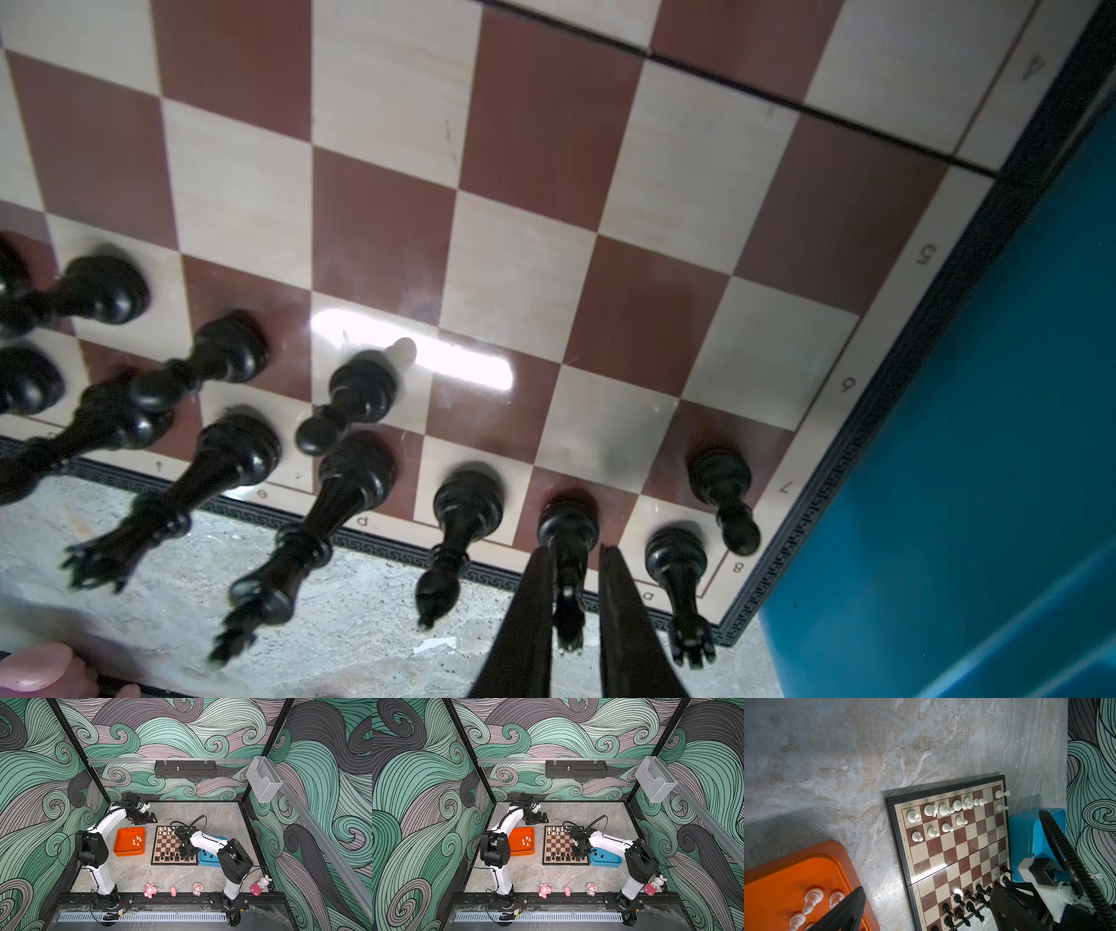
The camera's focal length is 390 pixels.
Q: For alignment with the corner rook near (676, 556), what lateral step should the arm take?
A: Right: 3 centimetres.
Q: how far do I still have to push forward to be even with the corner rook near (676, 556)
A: 1 centimetre.
